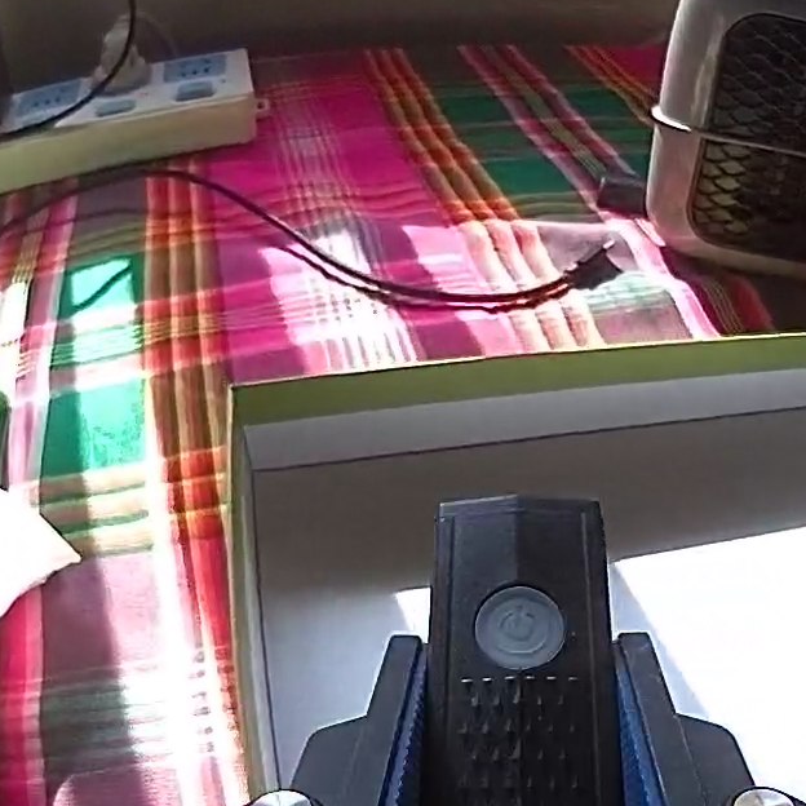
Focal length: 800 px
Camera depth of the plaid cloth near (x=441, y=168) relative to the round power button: farther.
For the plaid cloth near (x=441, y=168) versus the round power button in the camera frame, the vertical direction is up.
